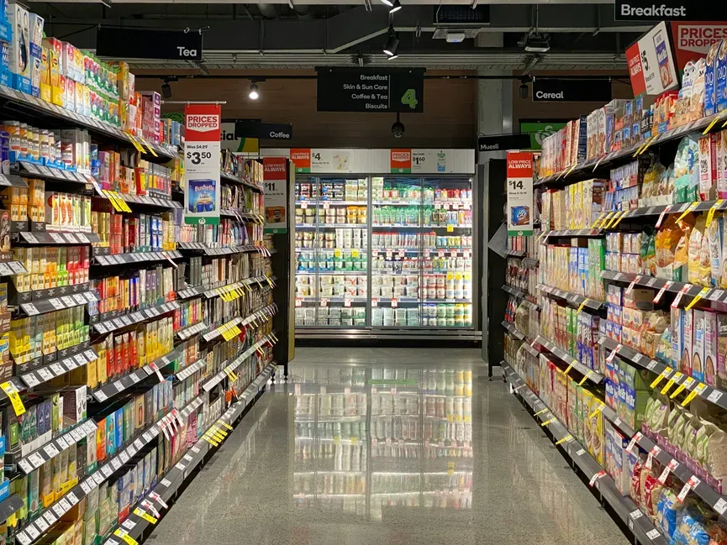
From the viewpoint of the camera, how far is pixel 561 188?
7.96 metres

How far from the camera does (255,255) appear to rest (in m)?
8.95

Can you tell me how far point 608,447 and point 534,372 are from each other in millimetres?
2677

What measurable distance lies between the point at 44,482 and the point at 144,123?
2.35m

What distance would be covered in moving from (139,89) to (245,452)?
904 centimetres

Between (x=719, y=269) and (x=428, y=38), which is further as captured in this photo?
(x=428, y=38)

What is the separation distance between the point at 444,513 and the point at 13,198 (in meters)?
3.17

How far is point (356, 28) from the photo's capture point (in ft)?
32.2

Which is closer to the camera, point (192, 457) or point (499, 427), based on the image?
point (192, 457)

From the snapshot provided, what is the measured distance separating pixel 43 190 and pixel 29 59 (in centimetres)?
53

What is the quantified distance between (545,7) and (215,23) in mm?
4036

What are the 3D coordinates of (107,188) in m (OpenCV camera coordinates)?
(-1.33, -0.43, 4.25)

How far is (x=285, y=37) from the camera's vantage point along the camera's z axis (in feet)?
33.7

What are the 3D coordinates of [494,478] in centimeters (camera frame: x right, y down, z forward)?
(93, 146, 579)

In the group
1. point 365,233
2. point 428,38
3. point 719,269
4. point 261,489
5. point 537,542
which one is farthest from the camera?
point 365,233

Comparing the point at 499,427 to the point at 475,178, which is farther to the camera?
the point at 475,178

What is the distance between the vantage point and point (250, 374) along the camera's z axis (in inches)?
332

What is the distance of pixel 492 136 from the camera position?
10.4 meters

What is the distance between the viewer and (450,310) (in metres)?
13.0

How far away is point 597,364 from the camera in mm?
5566

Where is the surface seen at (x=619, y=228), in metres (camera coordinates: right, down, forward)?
(1.70, -0.29, 5.42)

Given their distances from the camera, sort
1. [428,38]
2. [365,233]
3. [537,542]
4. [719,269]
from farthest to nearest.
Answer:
[365,233] > [428,38] > [537,542] > [719,269]

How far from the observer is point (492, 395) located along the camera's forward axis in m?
8.90
